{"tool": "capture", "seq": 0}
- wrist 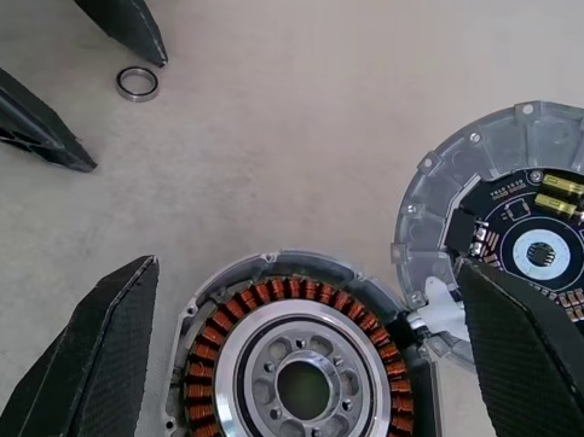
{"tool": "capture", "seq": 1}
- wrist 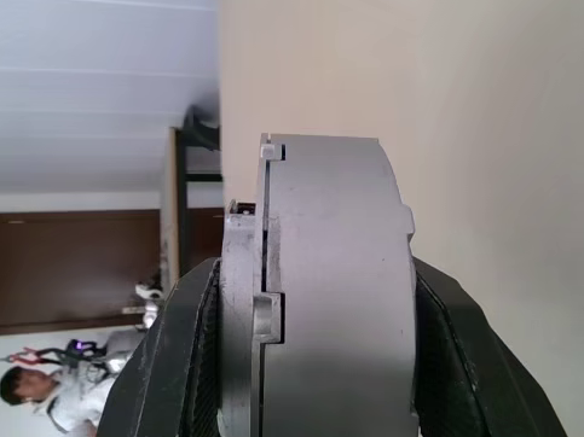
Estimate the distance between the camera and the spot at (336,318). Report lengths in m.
0.074 meters.
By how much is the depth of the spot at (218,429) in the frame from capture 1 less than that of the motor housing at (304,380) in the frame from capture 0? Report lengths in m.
0.064 meters.
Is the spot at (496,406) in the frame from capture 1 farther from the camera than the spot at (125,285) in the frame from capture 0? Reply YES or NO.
NO.
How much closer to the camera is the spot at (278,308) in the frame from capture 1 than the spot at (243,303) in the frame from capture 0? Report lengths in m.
0.079 meters.
